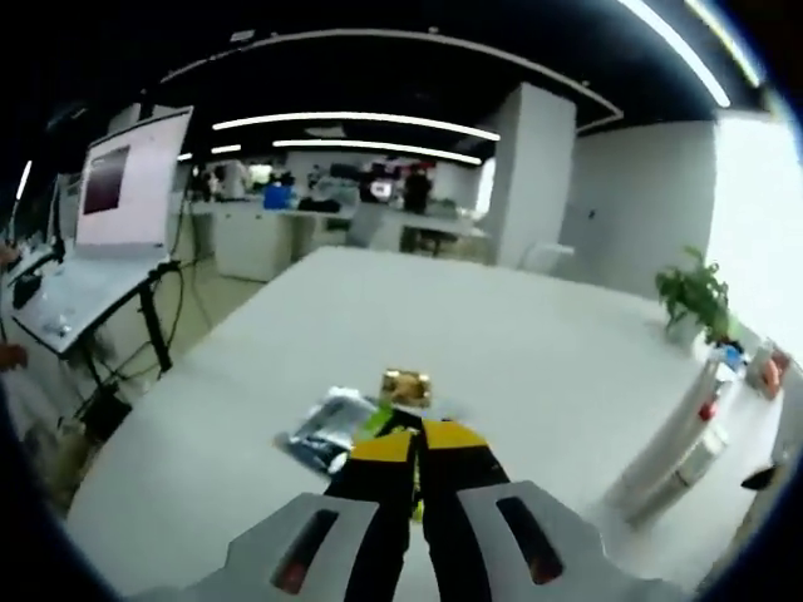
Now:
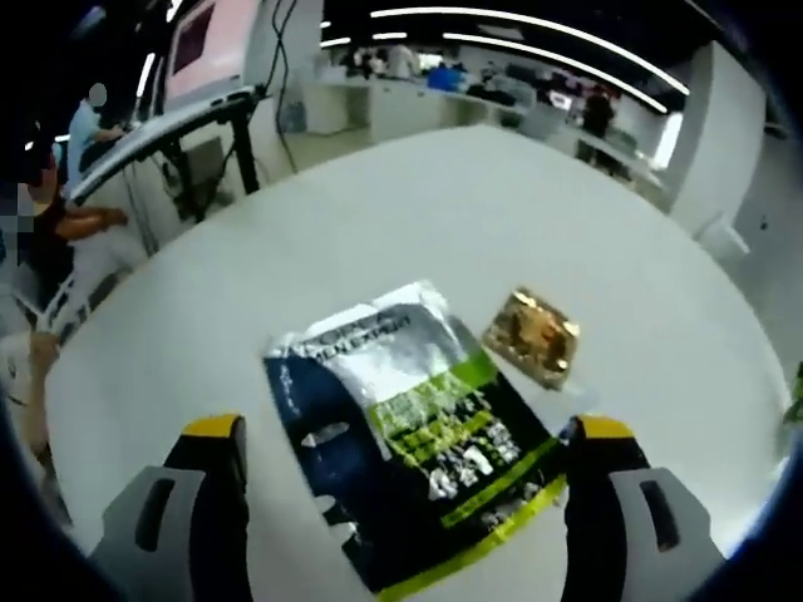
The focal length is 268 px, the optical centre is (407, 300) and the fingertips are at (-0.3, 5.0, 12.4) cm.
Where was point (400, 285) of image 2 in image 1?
[327, 389]
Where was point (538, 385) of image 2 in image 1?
[418, 408]
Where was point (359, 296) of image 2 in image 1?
[308, 402]
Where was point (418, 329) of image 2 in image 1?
[349, 407]
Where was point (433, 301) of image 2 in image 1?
[349, 391]
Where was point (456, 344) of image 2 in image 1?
[369, 406]
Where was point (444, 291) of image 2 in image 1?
[351, 385]
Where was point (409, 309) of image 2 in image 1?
[339, 398]
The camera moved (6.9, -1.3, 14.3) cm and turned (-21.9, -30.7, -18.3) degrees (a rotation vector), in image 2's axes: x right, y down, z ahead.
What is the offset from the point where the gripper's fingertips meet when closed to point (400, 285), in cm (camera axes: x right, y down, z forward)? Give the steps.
Same point in image 1: (327, 389)
Lens distortion: too large to triangulate
Depth ≈ 18.9 cm
Right of the camera = (x - centre x) · depth / focal length = (400 - 407) · 18.9 / 268 = -0.5 cm
Down from the camera = (y - centre y) · depth / focal length = (285 - 300) · 18.9 / 268 = -1.1 cm
From the fingertips = (right, down, depth) - fingertips = (-0.5, -1.1, 18.9) - (-0.3, 5.0, 12.4) = (-0.2, -6.1, 6.5) cm
Between the fingers? no
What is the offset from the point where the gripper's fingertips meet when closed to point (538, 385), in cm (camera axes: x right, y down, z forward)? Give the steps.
Same point in image 1: (418, 408)
Lens distortion: large, but it mostly cancels out here
With the camera's turn undone = (418, 408) rotated by (21.9, 30.7, 18.3) degrees = (549, 329)
Shift in y = 329 - 385 = -56 px
Pixels from centre = 329 - 300 = 29 px
Depth = (focal length · move down - pixels from centre · move ahead) / shift = (268 · (-1.3) - 29 · 14.3) / (-56) = (-348.4 - 414.7) / (-56) = -763.1 / (-56) = 13.6 cm
Right of the camera ≈ 7.6 cm
Down from the camera ≈ 4.9 cm
From the fingertips = (right, down, depth) - fingertips = (7.6, 4.9, 13.6) - (-0.3, 5.0, 12.4) = (7.9, -0.1, 1.2) cm
Between the fingers? no
